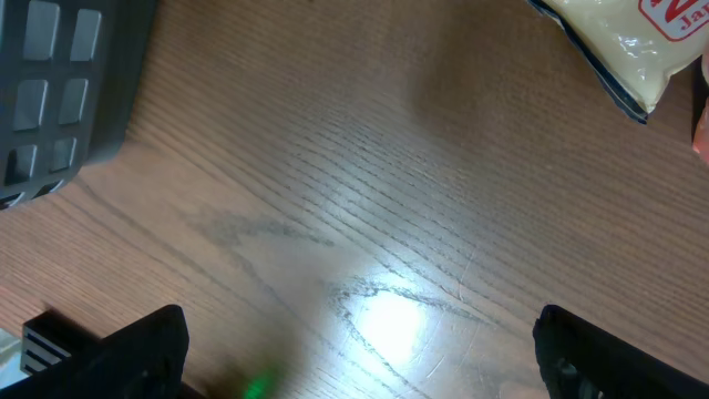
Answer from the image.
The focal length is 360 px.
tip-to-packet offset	right 10.5 cm, up 6.8 cm, forward 7.4 cm
